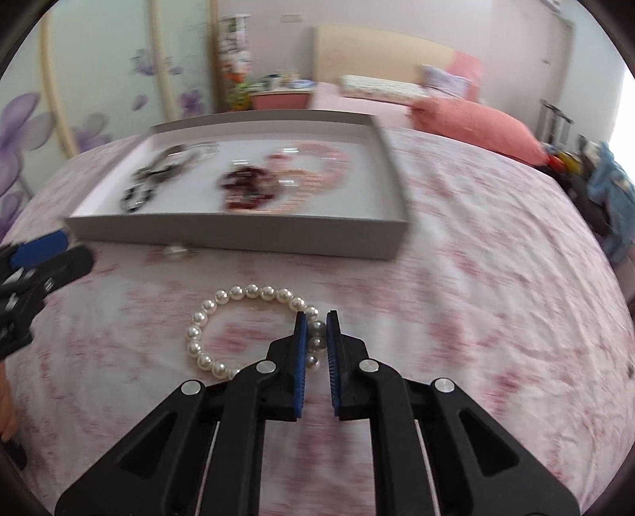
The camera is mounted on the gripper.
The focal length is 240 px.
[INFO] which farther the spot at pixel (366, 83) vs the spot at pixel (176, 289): The spot at pixel (366, 83)
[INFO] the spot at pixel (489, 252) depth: 16.9 cm
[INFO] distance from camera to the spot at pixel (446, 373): 11.1 cm
